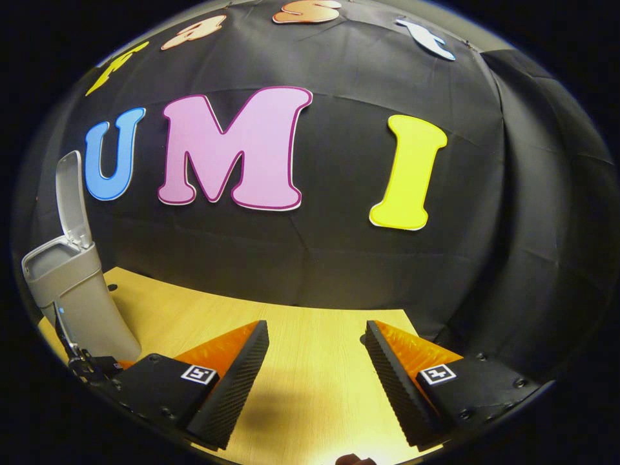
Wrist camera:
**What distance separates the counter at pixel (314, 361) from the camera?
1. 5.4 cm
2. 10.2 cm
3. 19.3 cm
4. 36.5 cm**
4. 36.5 cm

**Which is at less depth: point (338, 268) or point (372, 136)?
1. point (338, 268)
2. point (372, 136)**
2. point (372, 136)

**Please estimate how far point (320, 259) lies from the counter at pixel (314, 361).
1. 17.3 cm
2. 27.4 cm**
2. 27.4 cm

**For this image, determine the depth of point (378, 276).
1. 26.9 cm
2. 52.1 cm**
2. 52.1 cm

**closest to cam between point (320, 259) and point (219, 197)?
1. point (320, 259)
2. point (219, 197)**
2. point (219, 197)

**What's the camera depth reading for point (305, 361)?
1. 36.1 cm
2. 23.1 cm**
1. 36.1 cm

